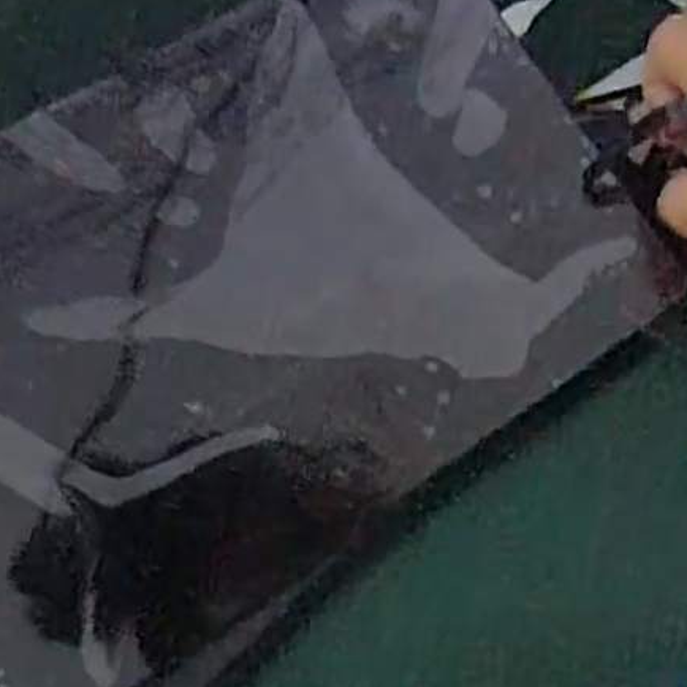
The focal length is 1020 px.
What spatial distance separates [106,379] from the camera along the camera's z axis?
0.288 m

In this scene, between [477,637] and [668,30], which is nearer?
[477,637]

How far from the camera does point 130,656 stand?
0.271 m

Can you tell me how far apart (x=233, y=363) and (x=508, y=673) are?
125 mm

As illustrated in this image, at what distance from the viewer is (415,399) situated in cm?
30.6

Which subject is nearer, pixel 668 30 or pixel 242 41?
pixel 242 41

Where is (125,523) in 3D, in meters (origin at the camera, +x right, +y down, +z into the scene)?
(-0.061, 0.051, 0.283)

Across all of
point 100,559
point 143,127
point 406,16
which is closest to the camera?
point 100,559

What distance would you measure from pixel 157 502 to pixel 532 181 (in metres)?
0.156

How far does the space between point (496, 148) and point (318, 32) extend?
0.217ft

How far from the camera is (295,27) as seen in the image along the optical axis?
0.322 metres

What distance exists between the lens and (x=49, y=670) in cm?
26.2

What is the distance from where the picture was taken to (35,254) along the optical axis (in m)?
0.289

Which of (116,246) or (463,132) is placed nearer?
(116,246)

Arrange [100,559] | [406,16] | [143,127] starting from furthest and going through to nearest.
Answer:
[406,16] > [143,127] > [100,559]

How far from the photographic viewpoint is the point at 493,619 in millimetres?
310

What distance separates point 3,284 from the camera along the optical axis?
0.285 m

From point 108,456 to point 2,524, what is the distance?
0.034 metres

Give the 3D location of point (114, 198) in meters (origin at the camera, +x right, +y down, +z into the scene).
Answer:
(-0.066, -0.041, 0.297)

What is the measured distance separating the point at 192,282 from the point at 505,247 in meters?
0.099

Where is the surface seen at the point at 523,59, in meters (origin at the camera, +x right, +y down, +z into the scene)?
(0.058, -0.092, 0.344)

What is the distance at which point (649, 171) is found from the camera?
0.342 meters
